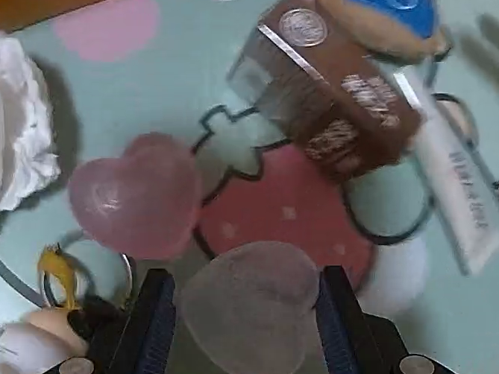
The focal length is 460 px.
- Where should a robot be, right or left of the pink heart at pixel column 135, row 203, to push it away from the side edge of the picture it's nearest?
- left
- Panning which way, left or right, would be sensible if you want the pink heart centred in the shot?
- left
